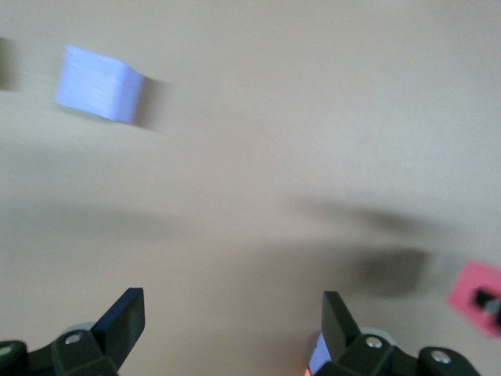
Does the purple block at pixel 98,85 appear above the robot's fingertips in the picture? Yes.
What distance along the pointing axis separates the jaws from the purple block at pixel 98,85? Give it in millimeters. 169 mm more.
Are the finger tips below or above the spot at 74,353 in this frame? The finger tips appear above the spot at 74,353 in the frame.
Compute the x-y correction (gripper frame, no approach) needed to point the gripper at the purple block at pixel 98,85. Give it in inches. Shift 6.1 in to the left and 6.3 in up.
